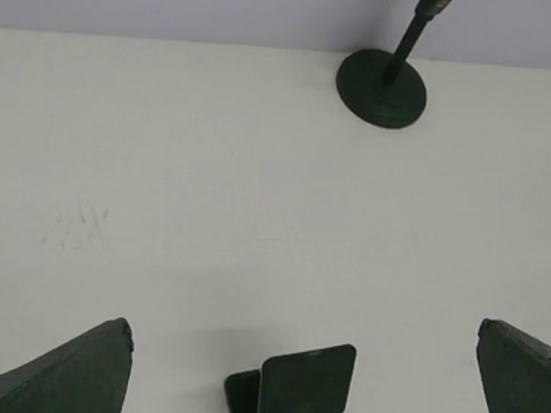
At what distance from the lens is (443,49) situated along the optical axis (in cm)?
75.3

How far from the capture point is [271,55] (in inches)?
27.24

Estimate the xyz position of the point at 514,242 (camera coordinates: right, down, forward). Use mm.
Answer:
(266, 39, 635)

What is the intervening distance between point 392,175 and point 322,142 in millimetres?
85

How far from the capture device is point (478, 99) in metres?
0.743

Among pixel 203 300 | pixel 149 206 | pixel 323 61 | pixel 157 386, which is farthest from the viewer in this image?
pixel 323 61

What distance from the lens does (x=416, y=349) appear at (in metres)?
0.537

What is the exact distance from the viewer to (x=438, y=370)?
0.531 metres

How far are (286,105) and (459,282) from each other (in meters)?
0.267

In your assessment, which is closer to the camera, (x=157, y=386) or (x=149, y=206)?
(x=157, y=386)

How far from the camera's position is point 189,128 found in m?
0.608

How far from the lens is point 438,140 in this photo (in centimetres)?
68.8

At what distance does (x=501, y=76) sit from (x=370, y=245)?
350mm

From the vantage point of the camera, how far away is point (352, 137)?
656 millimetres

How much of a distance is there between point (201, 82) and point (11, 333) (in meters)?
0.321

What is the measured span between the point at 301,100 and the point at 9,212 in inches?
12.73

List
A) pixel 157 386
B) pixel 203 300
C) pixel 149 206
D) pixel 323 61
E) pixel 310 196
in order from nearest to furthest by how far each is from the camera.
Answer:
pixel 157 386, pixel 203 300, pixel 149 206, pixel 310 196, pixel 323 61

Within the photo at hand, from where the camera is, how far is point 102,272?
19.93 inches

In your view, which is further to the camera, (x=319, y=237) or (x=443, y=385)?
(x=319, y=237)

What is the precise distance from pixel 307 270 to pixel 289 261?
1.9 centimetres

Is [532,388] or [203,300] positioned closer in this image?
[532,388]

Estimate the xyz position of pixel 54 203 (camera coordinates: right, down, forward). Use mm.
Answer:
(-195, -2, 530)

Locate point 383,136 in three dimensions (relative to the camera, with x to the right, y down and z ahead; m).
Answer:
(0.123, -0.079, 0.669)
